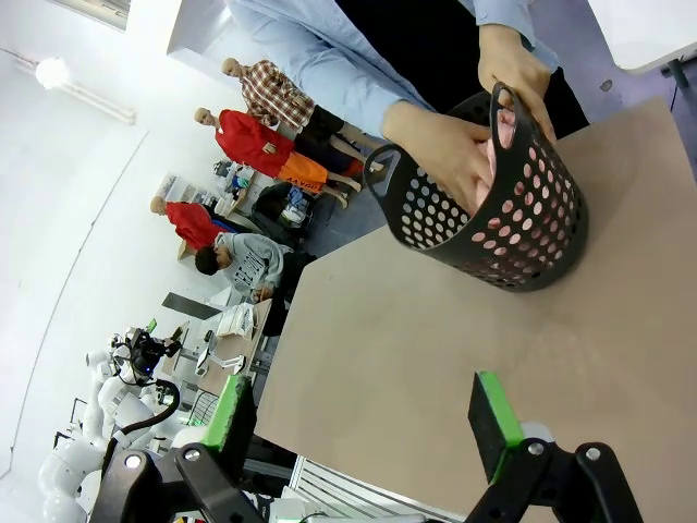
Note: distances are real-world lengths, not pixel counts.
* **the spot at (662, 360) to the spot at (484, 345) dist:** 276 mm
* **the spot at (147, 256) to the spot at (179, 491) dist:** 5127 mm
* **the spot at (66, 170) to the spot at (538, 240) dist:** 5305 mm
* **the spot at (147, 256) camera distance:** 4543 mm
